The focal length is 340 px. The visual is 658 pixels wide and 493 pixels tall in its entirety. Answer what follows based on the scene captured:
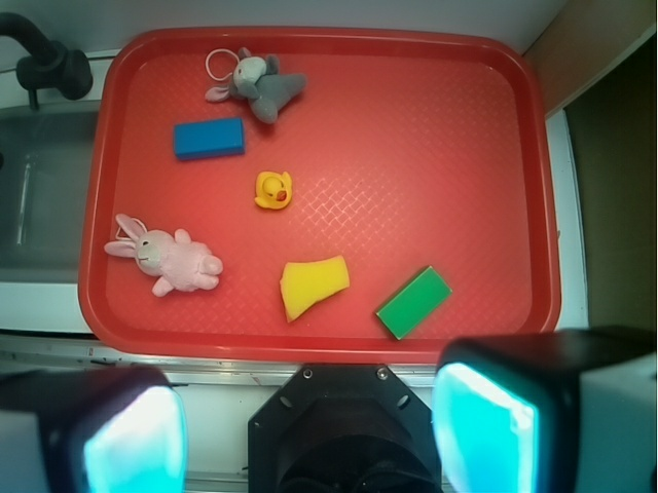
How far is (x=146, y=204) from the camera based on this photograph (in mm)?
296

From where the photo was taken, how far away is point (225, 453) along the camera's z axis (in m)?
0.278

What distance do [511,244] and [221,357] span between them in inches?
10.51

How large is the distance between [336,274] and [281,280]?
0.140ft

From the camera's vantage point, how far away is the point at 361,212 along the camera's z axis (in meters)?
0.296

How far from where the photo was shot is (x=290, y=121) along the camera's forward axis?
11.97 inches

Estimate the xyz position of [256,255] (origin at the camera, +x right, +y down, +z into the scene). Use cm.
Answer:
(-4.8, 0.3, 29.0)

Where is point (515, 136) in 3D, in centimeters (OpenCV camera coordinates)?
(19.2, -10.9, 30.9)

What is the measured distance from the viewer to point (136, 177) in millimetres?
300

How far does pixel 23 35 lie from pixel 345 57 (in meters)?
0.283

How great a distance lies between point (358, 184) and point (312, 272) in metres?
0.095

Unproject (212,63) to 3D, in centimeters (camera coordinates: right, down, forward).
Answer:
(-9.4, -17.8, 31.1)

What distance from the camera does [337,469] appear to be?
0.187 meters

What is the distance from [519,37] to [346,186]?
227 millimetres

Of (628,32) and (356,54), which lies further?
(356,54)

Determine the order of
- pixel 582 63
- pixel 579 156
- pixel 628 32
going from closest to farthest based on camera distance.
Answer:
pixel 628 32, pixel 582 63, pixel 579 156

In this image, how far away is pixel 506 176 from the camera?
0.996 feet

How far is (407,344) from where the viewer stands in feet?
0.902

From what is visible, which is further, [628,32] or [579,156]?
[579,156]

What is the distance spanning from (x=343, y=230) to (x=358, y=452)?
16.9 cm

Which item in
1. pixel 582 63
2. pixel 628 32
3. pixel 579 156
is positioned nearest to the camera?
pixel 628 32

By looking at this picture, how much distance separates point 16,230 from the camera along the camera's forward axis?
0.302 m
